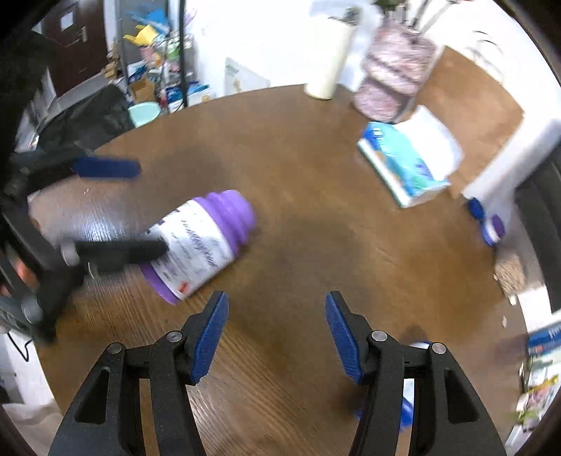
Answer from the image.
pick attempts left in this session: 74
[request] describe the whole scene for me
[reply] A brown wood tabletop fills most of the view, with a purple cylindrical item with a white label lying on it and a blue and white item partly hidden behind a gripper finger. Along the far side there's a blue and white box with white tissue-like material sticking out, a pinkish vase-like object and a brown board leaning on the wall. Dark gripper parts show at the left and bottom, and there's some clutter in the background at top left.
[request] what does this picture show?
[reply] A wrist-camera view of dark gripper parts over a brown wooden tabletop, with a purple cylinder with a white label lying on it and other items toward the far edge.
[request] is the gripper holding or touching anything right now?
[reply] nothing that I can see
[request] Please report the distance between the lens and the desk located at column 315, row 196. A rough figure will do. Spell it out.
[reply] Twenty-six centimetres
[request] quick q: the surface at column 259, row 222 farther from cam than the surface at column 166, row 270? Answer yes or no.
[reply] Yes
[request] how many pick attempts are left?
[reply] There are 74 pick attempts left.
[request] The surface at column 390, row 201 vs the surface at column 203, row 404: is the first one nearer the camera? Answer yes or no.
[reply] No
